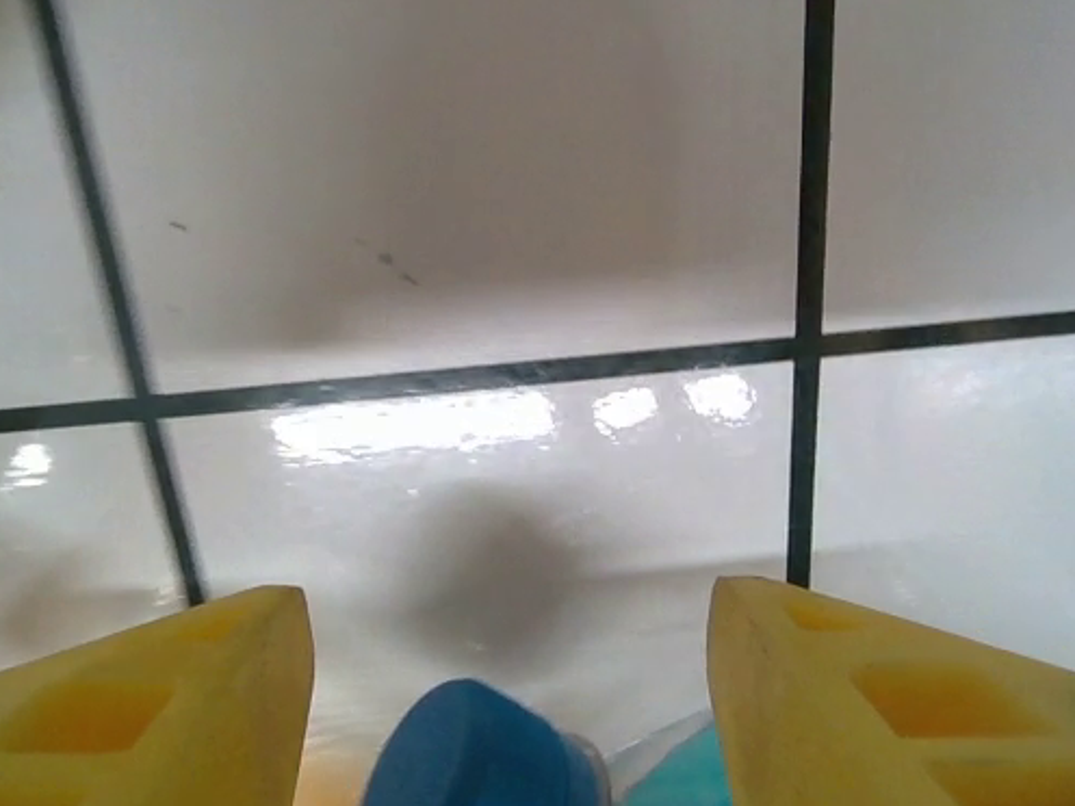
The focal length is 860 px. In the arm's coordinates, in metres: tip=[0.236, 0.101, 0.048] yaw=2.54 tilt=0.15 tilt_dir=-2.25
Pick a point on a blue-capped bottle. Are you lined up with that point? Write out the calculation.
Blue-capped bottle: pixel (460, 757)
Spot straight below the gripper: (501, 452)
Gap right in the image: about -0.006 m
Gap up in the image: about -0.026 m
Image right, in the arm's axes = (cos(yaw), sin(yaw)) = (cos(2.54), sin(2.54)) = (-0.824, 0.566)
Image up, in the arm's axes = (-sin(yaw), cos(yaw)) = (-0.566, -0.824)
Move = gap right * image right + gap up * image up = -0.006 * (-0.824, 0.566) + (-0.026) * (-0.566, -0.824) = (0.020, 0.018) m
Target = tip + move = (0.236, 0.101) + (0.020, 0.018) = (0.256, 0.119) m
Length of the move = sqrt(0.020^2 + 0.018^2) = 0.027 m
Lined up (within 0.02 m)? 0.027 >= 0.02, so no
